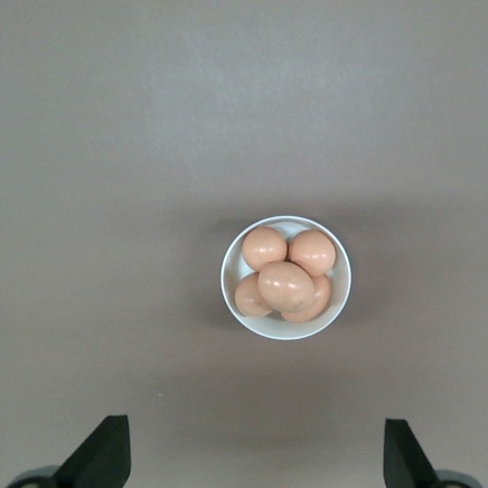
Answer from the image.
up-down alignment to the bowl @ (283, 278), tool frame (cm; count down as positive) = -2.9
the bowl @ (283, 278) L-R distance from jaws (cm; positive means right) = +0.8
tool tip to the bowl @ (283, 278) along axis (cm) = 20.8
